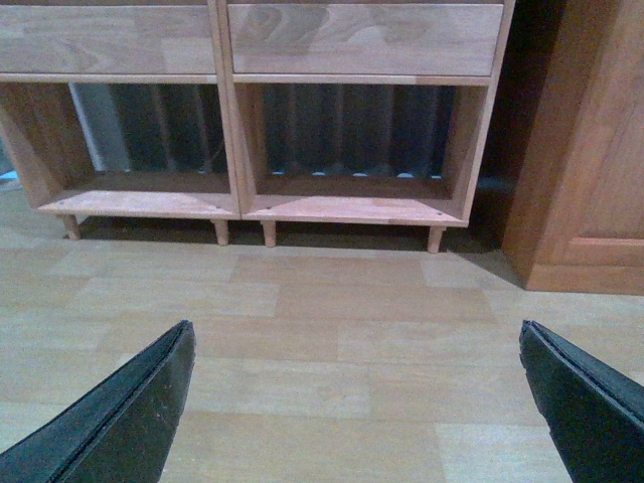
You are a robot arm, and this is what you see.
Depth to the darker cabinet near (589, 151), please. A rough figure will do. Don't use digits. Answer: Thirty-two inches.
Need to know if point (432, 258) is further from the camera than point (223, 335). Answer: Yes.
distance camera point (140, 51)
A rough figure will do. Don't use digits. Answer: Thirty-four inches.
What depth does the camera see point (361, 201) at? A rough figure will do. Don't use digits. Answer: Forty-five inches.
